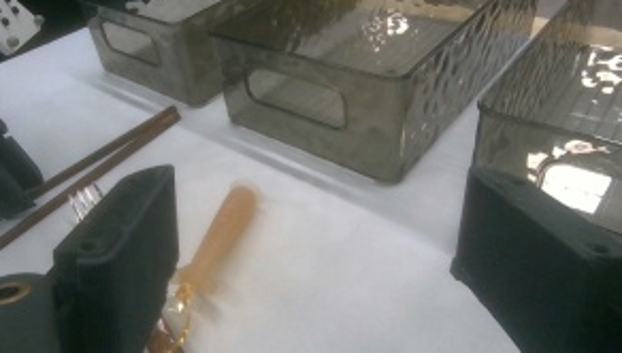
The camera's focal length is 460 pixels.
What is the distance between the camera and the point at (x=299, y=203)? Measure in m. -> 0.291 m
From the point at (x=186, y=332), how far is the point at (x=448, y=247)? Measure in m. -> 0.144 m
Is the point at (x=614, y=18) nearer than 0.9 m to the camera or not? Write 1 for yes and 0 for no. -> 1
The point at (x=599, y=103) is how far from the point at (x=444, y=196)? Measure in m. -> 0.156 m
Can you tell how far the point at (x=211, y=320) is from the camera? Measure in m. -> 0.231 m
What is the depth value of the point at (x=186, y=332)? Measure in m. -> 0.218 m
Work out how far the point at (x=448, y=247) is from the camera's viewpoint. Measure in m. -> 0.258 m
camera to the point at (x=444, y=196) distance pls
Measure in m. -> 0.288 m
